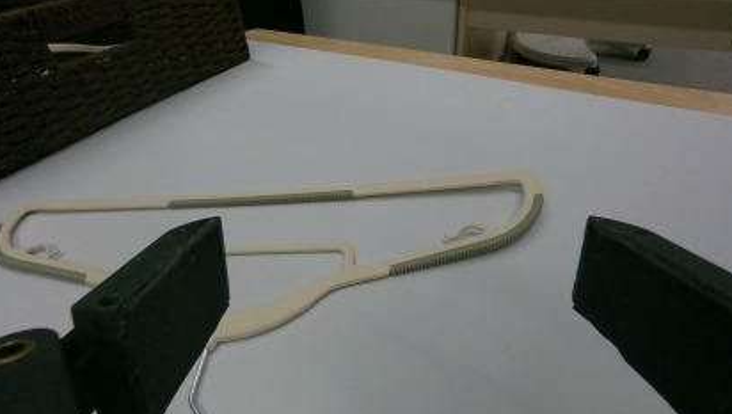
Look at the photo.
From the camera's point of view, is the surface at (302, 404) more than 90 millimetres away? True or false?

true

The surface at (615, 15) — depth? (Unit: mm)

1176 millimetres

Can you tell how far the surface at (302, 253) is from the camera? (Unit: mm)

256 millimetres

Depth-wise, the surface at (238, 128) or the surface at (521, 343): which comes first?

the surface at (521, 343)

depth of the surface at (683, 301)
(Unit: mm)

68 millimetres

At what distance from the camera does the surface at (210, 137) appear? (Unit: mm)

383 millimetres

